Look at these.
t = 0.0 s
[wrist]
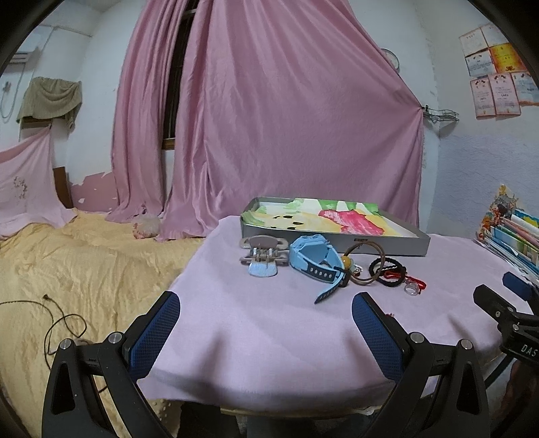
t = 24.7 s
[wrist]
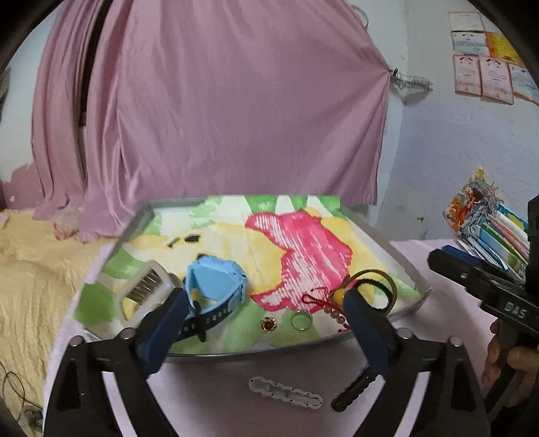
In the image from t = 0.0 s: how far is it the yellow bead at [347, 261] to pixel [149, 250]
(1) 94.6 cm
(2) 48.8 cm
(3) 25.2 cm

1

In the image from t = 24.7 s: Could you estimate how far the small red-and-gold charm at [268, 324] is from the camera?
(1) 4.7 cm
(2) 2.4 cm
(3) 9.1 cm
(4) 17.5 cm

4

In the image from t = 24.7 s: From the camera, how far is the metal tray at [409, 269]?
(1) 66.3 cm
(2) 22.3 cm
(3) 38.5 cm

2

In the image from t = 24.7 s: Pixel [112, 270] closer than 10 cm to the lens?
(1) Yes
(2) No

2

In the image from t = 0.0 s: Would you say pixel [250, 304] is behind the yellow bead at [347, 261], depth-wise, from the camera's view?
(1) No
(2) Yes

1

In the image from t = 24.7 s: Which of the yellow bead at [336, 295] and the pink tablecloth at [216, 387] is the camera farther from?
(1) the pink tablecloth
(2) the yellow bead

2

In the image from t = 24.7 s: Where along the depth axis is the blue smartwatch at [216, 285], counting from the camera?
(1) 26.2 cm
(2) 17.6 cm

2

